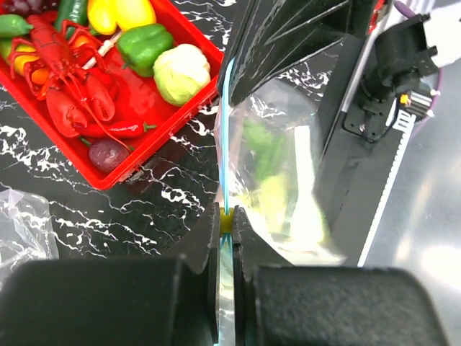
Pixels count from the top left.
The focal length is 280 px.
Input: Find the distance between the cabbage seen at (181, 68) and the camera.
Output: 430 mm.
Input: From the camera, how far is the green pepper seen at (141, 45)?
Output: 460 mm.
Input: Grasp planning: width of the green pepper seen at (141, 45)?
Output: 66 mm.
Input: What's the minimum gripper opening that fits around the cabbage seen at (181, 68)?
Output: 93 mm.
